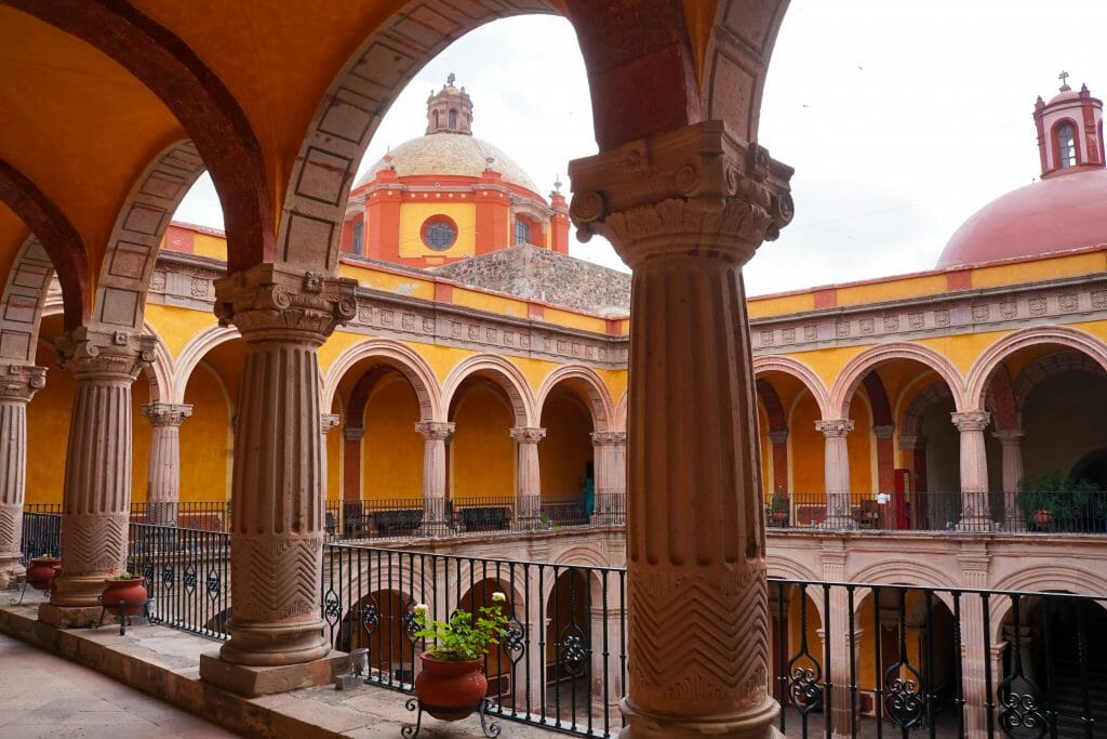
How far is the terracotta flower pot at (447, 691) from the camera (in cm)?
386.7
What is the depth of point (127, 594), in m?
6.461
